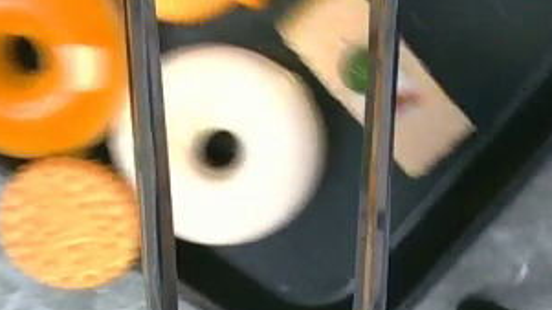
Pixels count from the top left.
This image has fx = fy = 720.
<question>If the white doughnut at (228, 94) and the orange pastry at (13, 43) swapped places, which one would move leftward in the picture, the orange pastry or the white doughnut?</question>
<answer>The white doughnut.</answer>
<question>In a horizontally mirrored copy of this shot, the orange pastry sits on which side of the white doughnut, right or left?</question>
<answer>Right.</answer>
